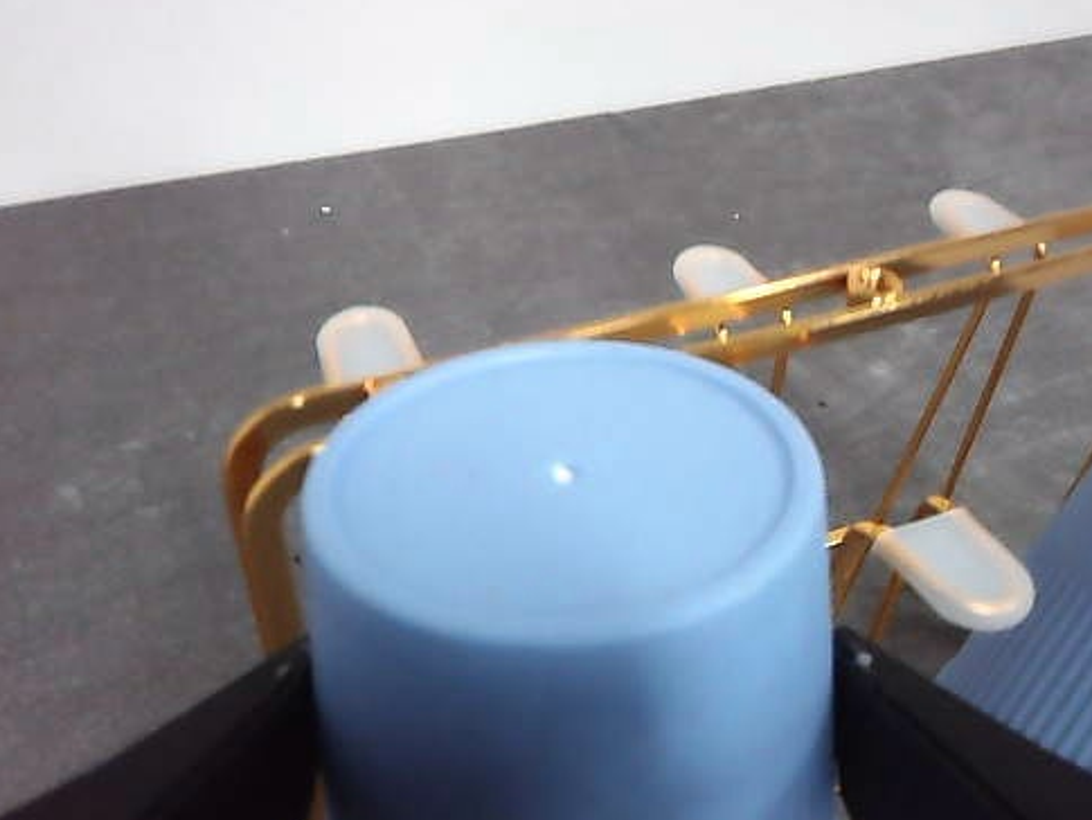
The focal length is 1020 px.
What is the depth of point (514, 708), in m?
0.088
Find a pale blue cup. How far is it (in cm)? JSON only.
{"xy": [566, 562], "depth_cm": 9.2}
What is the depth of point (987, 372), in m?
0.473
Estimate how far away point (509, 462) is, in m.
0.103
